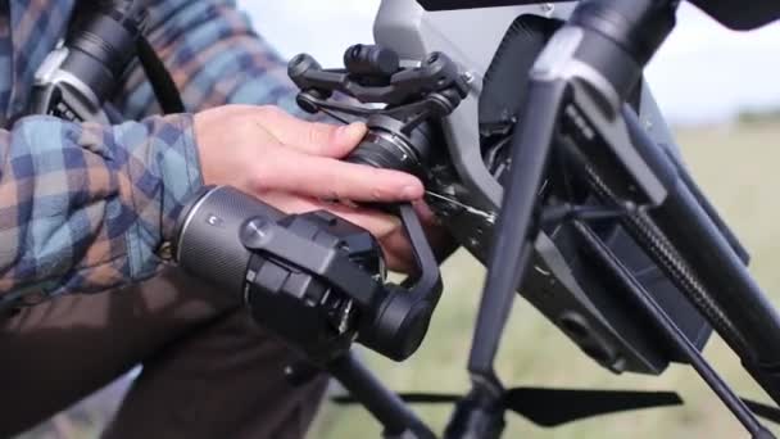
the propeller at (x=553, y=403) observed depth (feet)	6.0
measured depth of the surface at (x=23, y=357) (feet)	6.9
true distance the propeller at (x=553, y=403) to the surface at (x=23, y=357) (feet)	2.0
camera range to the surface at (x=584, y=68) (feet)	4.4
